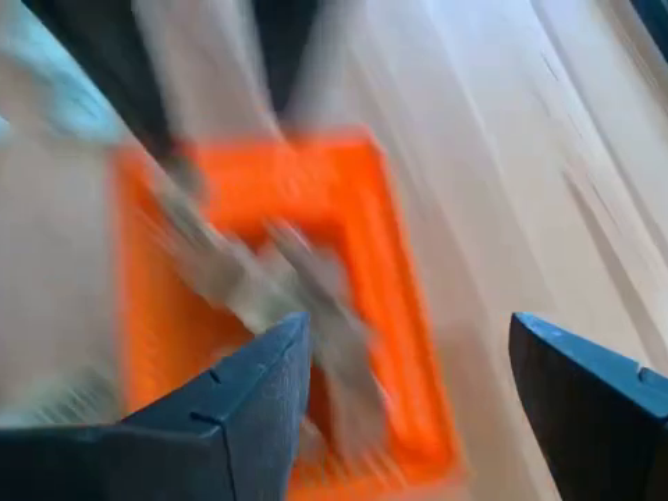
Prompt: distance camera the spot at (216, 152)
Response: 7.9 inches

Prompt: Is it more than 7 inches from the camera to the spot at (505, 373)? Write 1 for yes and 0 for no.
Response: 1

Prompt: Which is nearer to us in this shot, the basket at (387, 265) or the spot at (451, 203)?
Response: The basket at (387, 265)

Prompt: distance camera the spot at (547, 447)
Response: 3.3 inches

